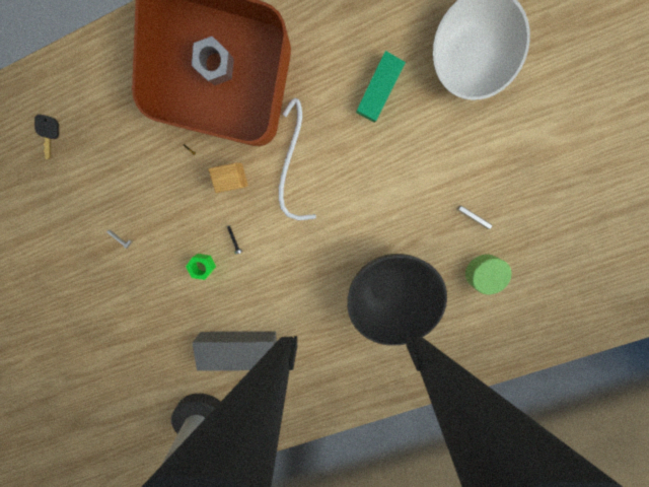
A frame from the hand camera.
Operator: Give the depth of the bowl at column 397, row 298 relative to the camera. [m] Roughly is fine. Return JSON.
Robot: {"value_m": 0.41}
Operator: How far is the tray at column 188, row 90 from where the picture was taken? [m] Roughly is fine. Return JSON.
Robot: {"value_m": 0.33}
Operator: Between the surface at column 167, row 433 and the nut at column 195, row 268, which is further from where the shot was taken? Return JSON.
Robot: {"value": "surface at column 167, row 433"}
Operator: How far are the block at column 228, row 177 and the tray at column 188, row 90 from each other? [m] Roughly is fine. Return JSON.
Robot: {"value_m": 0.12}
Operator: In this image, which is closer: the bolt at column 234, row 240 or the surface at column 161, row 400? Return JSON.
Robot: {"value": "bolt at column 234, row 240"}
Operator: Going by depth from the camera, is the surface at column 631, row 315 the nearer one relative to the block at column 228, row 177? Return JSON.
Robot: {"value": false}
